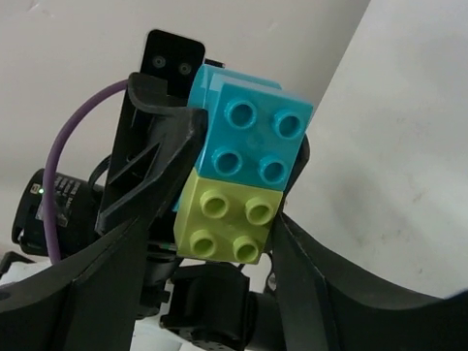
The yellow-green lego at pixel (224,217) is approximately 1.3 inches in width.
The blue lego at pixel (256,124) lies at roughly 4.9 inches from the camera.
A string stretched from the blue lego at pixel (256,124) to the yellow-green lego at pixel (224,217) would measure 1.4 inches.
